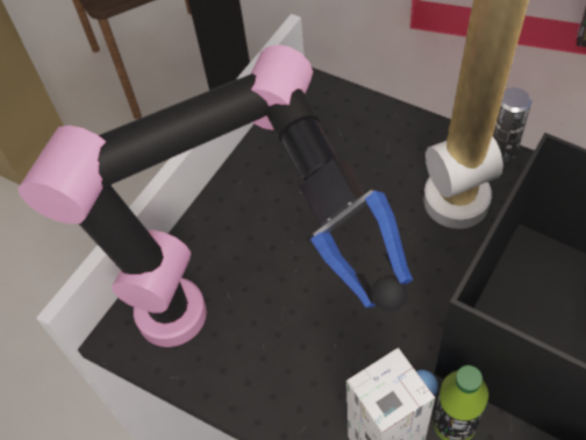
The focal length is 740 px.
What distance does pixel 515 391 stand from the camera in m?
0.938

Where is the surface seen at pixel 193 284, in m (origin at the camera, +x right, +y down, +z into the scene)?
(-0.145, 0.095, 1.114)

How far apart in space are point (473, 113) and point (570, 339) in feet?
1.193

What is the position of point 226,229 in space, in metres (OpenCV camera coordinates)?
(-0.106, 0.016, 1.202)

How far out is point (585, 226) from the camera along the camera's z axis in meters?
1.077

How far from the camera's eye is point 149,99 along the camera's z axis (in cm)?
261.3

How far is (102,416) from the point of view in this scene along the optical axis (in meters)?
1.994

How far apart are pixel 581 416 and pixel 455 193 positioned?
36.7 centimetres

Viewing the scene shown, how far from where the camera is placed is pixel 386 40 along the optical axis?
8.875 ft

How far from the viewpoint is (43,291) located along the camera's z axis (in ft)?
7.272

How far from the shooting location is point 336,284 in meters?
1.132

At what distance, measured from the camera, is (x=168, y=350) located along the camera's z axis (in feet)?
3.587

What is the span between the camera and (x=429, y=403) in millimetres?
819

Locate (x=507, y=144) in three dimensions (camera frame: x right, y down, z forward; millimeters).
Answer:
(354, -124, 1196)
